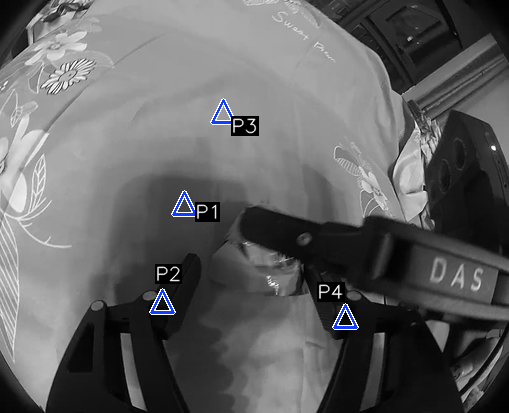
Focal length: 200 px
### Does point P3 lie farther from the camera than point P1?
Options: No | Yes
Yes

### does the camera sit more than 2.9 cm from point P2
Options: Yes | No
Yes

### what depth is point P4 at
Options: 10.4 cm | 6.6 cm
6.6 cm

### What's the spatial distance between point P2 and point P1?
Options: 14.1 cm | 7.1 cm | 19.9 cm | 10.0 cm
7.1 cm

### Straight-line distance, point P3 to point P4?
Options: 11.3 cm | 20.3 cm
20.3 cm

